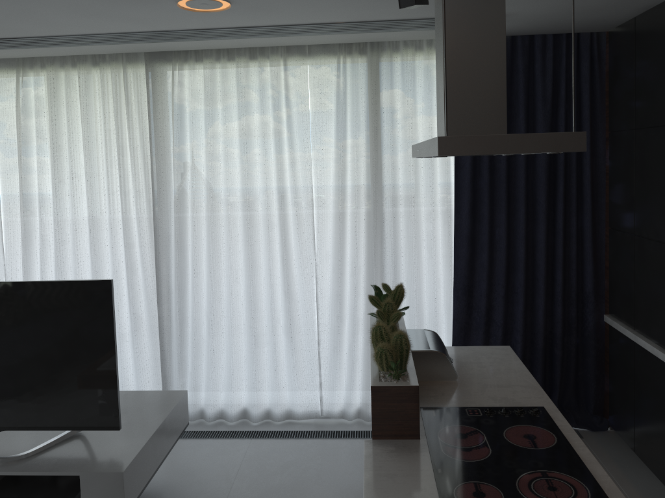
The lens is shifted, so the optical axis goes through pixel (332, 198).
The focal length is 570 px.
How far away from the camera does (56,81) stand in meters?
3.92

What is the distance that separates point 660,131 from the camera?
117 inches

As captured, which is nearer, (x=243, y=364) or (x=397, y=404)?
(x=397, y=404)

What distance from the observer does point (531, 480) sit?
182cm

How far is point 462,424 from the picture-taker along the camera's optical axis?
2.22 meters

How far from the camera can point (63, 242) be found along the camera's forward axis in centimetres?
400

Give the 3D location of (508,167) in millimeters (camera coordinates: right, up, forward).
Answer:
(1130, 195, 3691)

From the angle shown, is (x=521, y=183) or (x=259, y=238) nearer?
(x=521, y=183)

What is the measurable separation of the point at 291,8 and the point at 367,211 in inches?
59.8

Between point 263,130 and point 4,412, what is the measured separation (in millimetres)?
2142

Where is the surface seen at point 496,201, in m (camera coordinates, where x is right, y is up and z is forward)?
(1.07, -0.02, 3.74)

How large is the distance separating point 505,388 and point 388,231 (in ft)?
4.90

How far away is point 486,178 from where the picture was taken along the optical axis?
369 centimetres

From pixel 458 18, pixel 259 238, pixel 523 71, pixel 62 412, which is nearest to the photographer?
pixel 458 18

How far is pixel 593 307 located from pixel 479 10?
232cm

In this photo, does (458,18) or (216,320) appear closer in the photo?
(458,18)

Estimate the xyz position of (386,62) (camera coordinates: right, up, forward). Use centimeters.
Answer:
(35, 89, 378)

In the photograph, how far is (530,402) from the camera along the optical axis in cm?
240

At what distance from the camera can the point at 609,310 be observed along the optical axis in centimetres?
365

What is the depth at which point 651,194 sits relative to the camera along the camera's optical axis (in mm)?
3076

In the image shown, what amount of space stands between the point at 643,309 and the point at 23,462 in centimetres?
322

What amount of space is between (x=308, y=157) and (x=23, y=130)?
1.97 metres

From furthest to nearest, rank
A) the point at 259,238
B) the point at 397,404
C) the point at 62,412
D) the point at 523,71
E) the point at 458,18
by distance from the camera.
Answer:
the point at 259,238, the point at 523,71, the point at 62,412, the point at 458,18, the point at 397,404
